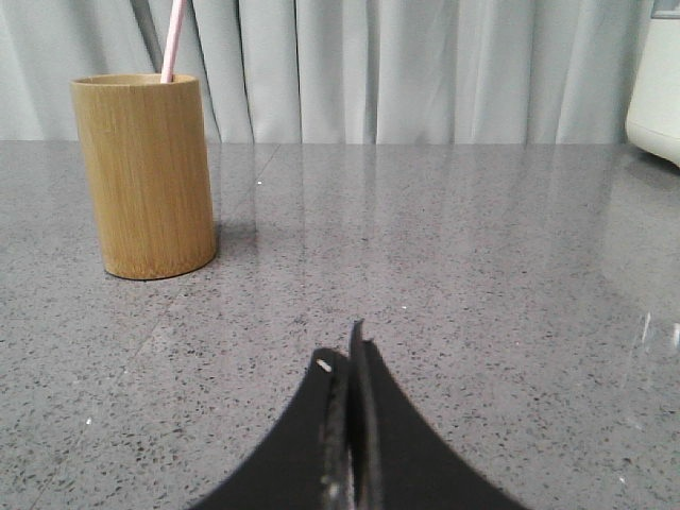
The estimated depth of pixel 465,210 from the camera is 19.5 inches.
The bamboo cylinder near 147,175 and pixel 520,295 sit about 10.0 inches from each other.
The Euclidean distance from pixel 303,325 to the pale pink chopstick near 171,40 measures 9.1 inches.
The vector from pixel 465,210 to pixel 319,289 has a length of 8.1 inches.
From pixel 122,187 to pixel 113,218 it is 1.0 inches.
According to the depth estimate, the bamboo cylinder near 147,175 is 13.2 inches from the camera.
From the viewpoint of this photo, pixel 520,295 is 13.5 inches away.
